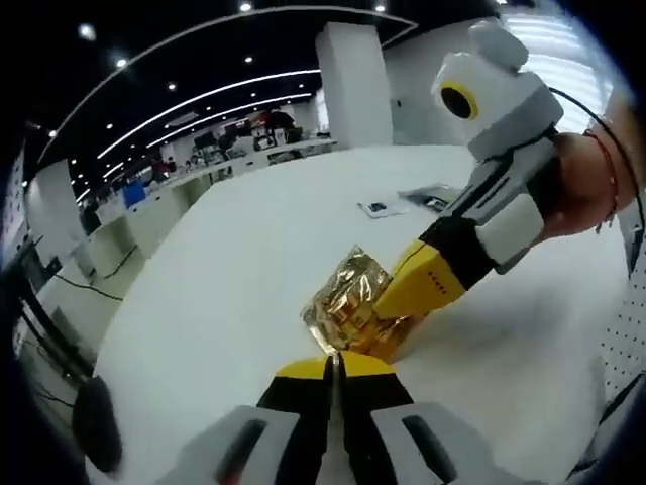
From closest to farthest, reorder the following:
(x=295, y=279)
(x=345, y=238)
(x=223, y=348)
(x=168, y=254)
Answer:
(x=223, y=348)
(x=295, y=279)
(x=345, y=238)
(x=168, y=254)

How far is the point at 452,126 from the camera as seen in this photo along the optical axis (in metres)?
2.092

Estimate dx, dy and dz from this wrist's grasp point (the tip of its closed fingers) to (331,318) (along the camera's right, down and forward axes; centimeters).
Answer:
(0.2, -1.0, 0.9)

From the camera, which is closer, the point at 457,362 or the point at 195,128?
the point at 457,362

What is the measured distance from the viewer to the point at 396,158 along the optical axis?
2.207 feet

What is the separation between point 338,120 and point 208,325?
3032 millimetres

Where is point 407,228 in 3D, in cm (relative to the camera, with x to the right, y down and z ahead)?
(8.9, -3.2, 24.1)

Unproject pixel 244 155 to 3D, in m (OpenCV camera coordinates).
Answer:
(-1.428, -1.653, 3.015)

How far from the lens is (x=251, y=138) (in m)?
3.053

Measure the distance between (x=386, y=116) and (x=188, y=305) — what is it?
3132 millimetres

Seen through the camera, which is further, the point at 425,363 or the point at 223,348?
the point at 223,348

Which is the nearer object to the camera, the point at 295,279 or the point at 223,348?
the point at 223,348

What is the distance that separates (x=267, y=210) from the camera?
36.2 centimetres

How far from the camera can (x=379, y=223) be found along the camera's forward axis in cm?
26.0

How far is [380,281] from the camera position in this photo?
0.128 metres

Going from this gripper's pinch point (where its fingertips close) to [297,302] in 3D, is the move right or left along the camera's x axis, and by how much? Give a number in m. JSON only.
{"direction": "left", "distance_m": 0.025}

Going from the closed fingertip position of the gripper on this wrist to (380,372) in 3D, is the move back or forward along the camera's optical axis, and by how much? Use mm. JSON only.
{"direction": "back", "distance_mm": 45}

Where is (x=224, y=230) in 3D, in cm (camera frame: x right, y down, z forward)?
(-17.6, -4.1, 31.7)

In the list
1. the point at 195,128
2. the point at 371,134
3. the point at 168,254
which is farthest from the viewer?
the point at 195,128

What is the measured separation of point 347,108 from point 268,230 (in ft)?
8.887

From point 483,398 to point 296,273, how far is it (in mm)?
181

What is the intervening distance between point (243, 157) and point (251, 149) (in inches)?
52.91

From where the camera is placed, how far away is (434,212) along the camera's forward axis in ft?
0.884

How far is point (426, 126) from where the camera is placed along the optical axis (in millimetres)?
2508

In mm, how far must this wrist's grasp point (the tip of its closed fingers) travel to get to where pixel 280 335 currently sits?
37

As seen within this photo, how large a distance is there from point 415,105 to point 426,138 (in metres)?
0.585

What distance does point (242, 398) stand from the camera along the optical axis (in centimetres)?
9.9
